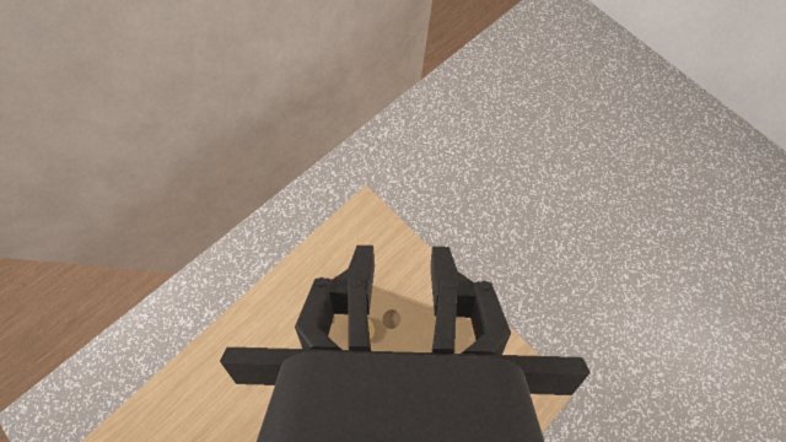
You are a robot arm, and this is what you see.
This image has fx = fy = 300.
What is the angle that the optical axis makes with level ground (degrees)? 76
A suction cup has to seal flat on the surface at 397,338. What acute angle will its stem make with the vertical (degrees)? 0
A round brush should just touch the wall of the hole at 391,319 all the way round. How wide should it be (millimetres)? 20
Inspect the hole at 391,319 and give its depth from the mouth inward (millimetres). 7
